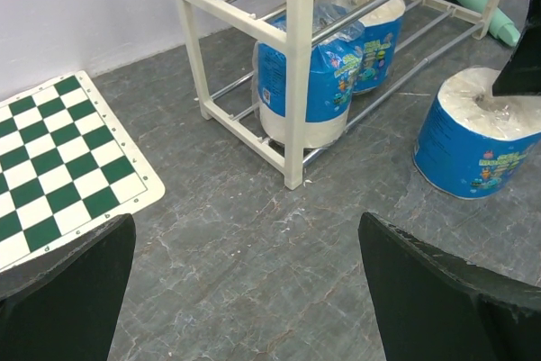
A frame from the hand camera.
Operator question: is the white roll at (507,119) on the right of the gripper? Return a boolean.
True

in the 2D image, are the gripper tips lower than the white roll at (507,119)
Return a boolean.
True

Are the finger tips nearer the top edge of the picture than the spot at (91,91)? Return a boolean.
False

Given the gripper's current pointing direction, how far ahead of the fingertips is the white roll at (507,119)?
8.0 inches

